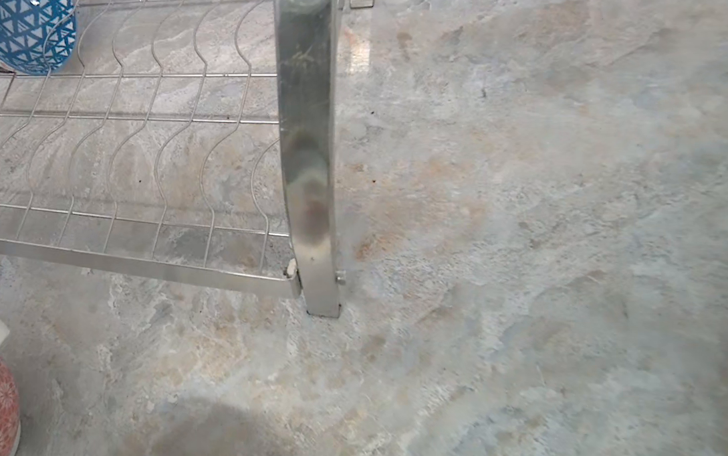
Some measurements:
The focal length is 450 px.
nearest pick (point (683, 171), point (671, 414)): point (671, 414)
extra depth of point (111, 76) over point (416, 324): 0.082 m
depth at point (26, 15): 0.347 m
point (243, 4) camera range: 0.427 m
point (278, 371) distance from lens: 0.286 m
